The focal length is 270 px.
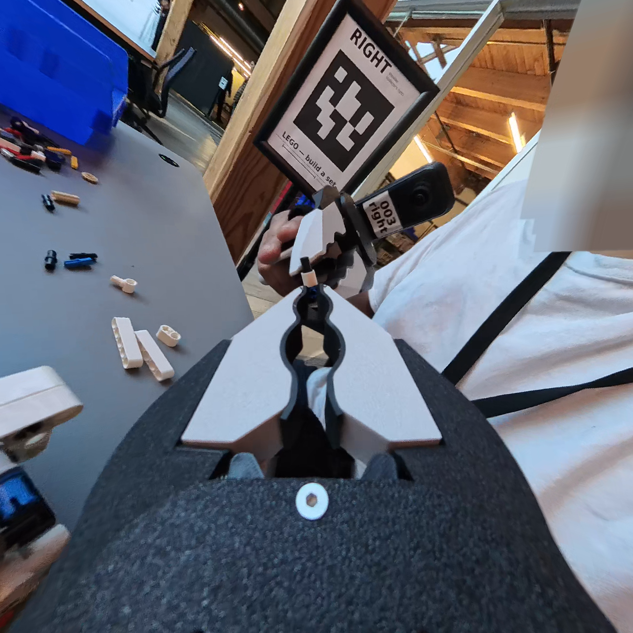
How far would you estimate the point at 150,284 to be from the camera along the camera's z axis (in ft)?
0.73

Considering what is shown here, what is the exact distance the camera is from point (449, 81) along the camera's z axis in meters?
1.95

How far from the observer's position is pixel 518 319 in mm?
250

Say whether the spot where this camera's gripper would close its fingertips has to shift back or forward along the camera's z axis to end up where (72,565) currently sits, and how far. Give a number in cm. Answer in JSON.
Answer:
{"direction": "back", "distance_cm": 10.8}

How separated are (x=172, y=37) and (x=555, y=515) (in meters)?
5.75

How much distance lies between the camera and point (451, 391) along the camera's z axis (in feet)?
0.25

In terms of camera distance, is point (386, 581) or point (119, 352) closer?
point (386, 581)

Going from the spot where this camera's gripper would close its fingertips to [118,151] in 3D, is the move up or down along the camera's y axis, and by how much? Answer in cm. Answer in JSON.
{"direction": "up", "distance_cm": 22.2}

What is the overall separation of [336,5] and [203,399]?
2.382 ft

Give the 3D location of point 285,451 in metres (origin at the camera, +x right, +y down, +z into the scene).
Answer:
(-0.018, 0.078, 0.153)

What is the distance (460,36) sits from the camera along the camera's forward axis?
139.83 inches

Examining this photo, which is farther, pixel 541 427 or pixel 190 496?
pixel 541 427

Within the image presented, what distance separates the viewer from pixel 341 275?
181 mm

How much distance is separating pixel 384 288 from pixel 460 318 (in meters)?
0.15

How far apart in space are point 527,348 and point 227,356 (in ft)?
0.84

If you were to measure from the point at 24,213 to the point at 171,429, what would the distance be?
24.2 cm

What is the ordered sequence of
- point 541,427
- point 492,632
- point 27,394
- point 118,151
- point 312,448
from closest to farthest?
point 492,632
point 27,394
point 312,448
point 541,427
point 118,151

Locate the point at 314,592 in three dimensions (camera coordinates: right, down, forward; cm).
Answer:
(0.0, 4.1, 4.0)

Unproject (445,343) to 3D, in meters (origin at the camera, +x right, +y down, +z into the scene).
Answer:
(0.138, 0.029, 0.285)

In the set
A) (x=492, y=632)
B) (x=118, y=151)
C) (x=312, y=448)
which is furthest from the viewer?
(x=118, y=151)

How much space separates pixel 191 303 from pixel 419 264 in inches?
11.89

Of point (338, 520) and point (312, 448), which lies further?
point (312, 448)

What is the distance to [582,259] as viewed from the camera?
0.766 feet

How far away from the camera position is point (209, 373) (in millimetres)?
82

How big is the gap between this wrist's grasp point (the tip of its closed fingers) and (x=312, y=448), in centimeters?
9.4

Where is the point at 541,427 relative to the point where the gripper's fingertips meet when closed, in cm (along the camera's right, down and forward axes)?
(17.8, 10.3, 5.8)

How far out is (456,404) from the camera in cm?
7.3
